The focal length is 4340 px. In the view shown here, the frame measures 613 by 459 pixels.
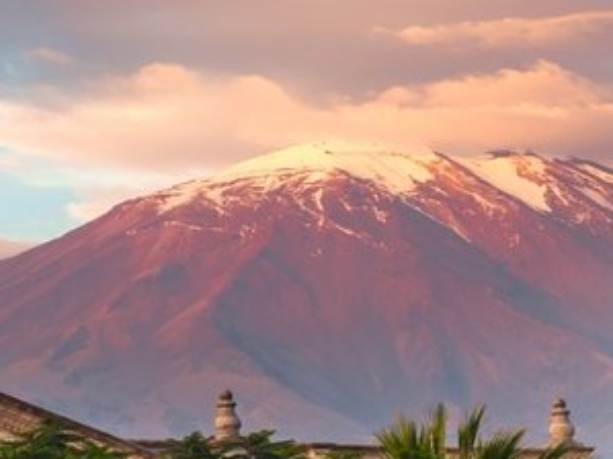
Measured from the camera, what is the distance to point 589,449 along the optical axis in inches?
2131

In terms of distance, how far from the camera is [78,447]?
195 feet

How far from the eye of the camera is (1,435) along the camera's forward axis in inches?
2739

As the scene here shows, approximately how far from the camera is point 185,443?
54.6 metres
